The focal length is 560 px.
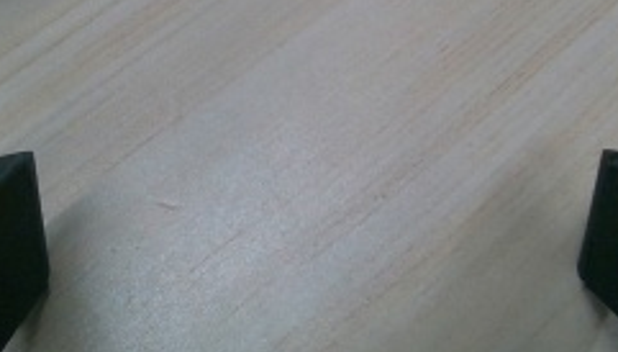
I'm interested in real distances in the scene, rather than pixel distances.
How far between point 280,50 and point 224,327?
7.2 cm

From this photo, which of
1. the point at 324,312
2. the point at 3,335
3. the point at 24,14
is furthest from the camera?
the point at 24,14

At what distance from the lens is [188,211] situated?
0.128 m

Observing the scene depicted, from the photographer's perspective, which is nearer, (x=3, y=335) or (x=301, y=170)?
(x=3, y=335)

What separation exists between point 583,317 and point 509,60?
0.217 ft

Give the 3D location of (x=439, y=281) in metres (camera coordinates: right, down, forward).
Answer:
(0.028, 0.023, 0.127)

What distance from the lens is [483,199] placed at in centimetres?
13.6

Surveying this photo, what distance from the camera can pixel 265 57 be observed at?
5.76 inches

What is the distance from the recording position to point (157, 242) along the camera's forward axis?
0.125 meters

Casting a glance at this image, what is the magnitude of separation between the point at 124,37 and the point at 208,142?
0.040m

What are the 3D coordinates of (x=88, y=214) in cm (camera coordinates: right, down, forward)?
(-5.1, 0.9, 12.5)

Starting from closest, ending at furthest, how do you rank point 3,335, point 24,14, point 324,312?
point 3,335 < point 324,312 < point 24,14

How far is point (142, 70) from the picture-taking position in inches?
5.58

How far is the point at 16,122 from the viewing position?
0.133 meters

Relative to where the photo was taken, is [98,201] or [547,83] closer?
[98,201]

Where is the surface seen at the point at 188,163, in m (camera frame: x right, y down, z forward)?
(-0.029, -0.003, 0.133)

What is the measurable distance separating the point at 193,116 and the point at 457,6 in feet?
0.265

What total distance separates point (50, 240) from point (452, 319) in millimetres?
90

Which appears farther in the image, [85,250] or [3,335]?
[85,250]

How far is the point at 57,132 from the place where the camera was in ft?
0.435

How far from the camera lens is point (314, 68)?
0.146 meters

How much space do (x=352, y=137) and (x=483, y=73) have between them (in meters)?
0.041

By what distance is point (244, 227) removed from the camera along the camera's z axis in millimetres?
128
